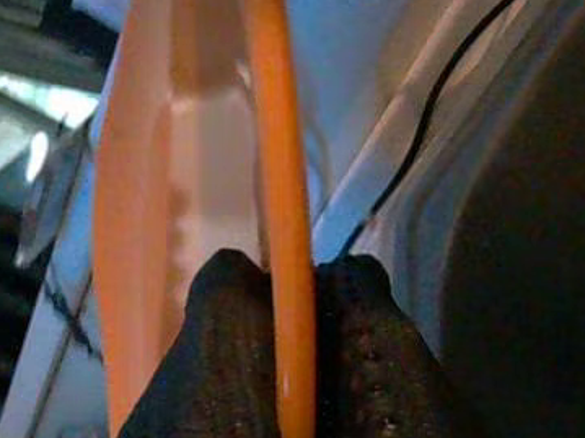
lens-to-spot at (235, 90) distance:
16 cm
depth at the plate at (269, 176):
7 cm
which farther the spot at (320, 389) vs the spot at (241, 214):
the spot at (241, 214)
sensor-to-spot at (385, 57) distance:
48 cm
spatial distance the spot at (241, 214) to the plate at (269, 176):
9 cm
the spot at (65, 373) distance to camera:
72 cm
depth reading for the spot at (289, 430):
7 cm
the spot at (282, 204) depth (from camera):
7 cm
